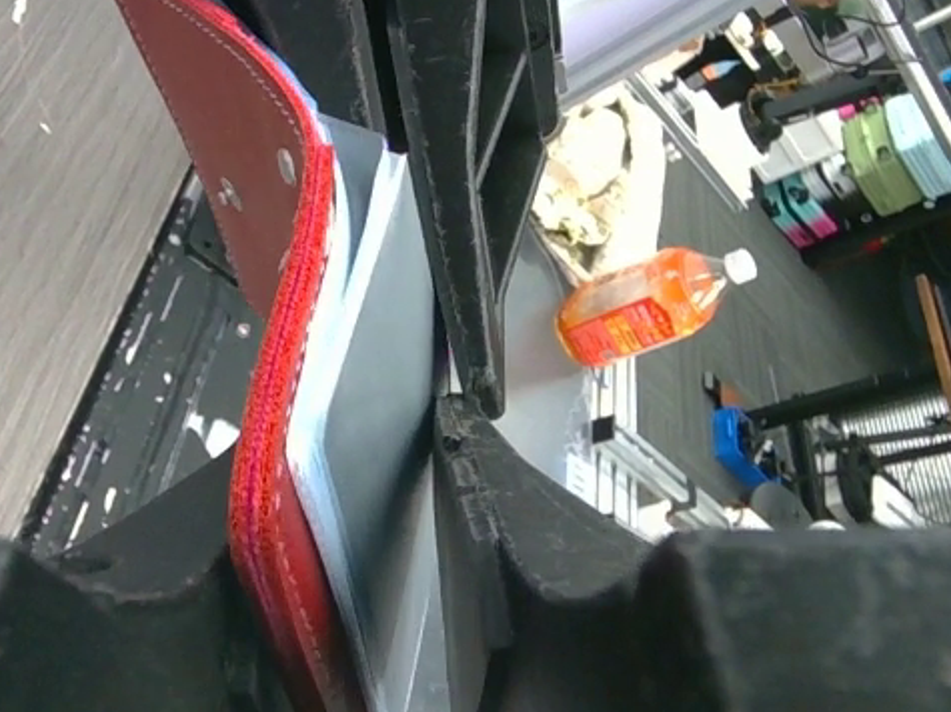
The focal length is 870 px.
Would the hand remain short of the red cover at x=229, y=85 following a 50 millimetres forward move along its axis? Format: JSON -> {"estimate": false}
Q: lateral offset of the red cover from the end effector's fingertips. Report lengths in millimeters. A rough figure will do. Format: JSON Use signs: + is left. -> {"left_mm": 22}
